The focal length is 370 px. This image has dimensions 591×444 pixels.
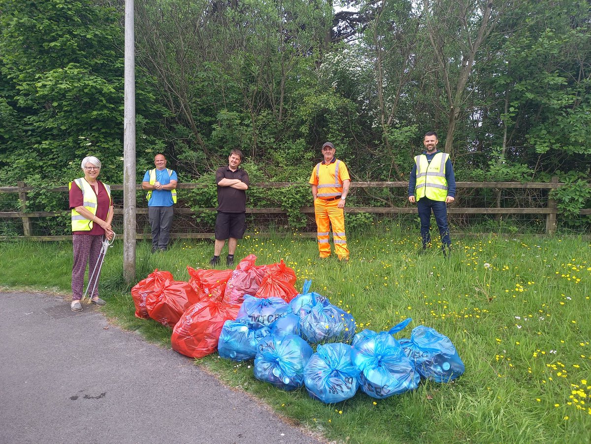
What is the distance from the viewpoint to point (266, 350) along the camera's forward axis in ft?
9.64

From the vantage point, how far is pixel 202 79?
9977 millimetres

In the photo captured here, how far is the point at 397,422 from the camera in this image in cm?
245

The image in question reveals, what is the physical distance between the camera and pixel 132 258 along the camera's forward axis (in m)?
5.06

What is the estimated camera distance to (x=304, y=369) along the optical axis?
272 centimetres

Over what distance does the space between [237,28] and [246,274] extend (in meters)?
7.89

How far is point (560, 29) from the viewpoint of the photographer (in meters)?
7.11

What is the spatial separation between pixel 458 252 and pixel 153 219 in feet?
16.8

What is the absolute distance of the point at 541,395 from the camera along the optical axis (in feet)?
8.47

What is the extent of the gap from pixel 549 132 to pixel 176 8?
899 cm

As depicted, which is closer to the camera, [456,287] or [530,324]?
[530,324]

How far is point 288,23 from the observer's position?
9.41 m

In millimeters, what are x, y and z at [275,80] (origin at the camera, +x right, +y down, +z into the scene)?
(-545, -3870, 10008)

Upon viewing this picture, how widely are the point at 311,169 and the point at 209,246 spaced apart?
3422mm

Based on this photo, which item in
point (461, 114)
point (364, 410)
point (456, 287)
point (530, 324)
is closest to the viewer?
point (364, 410)

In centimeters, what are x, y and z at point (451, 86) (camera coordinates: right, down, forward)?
(354, -308, 831)

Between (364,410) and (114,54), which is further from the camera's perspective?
(114,54)

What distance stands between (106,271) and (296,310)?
3518 millimetres

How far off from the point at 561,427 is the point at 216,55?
1017cm

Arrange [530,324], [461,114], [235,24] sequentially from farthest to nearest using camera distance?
1. [235,24]
2. [461,114]
3. [530,324]

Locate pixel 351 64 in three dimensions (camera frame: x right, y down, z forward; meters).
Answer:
(1.45, -4.05, 9.45)

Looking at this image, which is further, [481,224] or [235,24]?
[235,24]

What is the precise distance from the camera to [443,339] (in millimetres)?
2828
